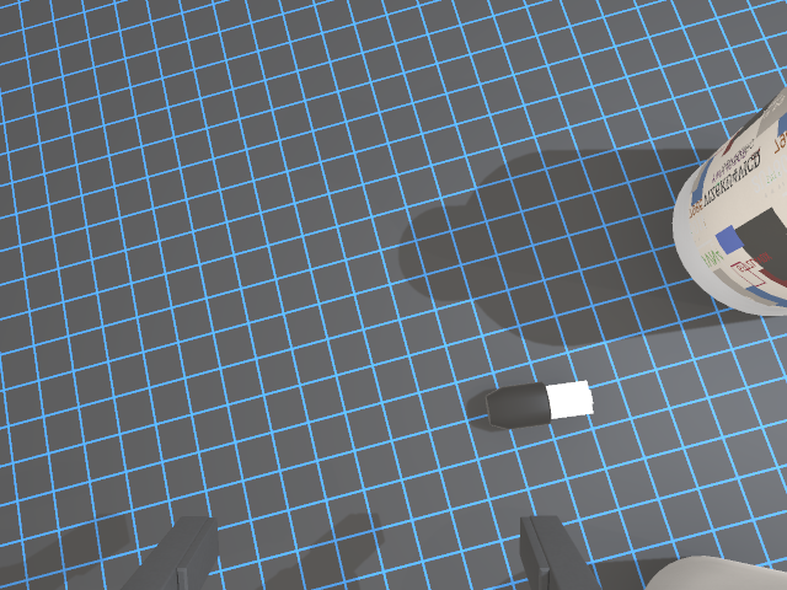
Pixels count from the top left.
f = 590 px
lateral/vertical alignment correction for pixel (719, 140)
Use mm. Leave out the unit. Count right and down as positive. [+133, -105]
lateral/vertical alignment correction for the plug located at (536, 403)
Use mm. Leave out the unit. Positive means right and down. [+55, -12]
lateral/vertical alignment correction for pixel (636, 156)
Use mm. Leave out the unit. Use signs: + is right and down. [+100, -99]
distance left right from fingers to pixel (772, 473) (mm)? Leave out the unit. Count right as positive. +139
